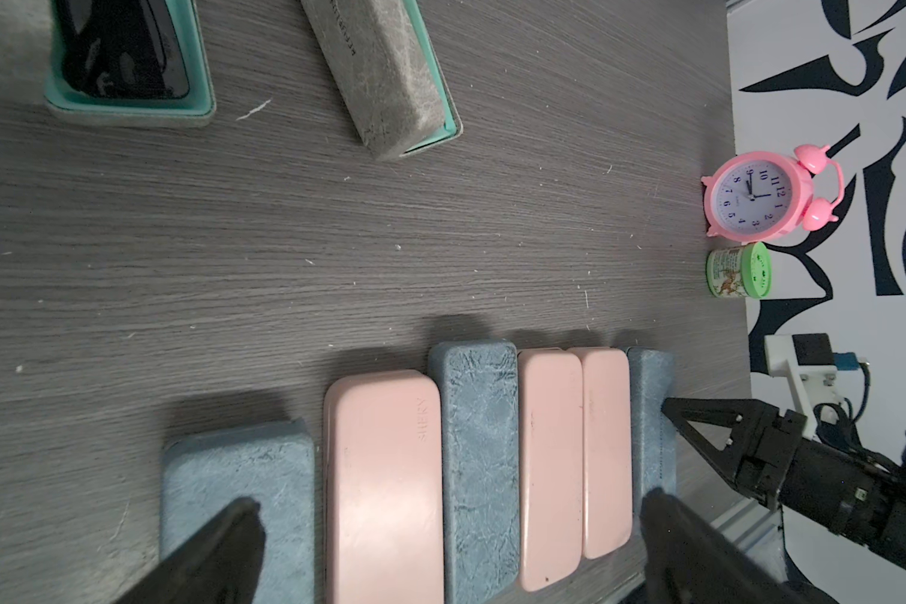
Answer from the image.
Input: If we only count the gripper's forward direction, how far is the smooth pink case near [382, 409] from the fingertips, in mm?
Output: 113
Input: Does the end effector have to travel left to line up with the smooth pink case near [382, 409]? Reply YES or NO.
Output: YES
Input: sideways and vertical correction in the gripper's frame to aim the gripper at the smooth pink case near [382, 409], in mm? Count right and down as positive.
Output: (-34, 68)
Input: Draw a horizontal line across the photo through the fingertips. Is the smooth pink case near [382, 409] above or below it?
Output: above
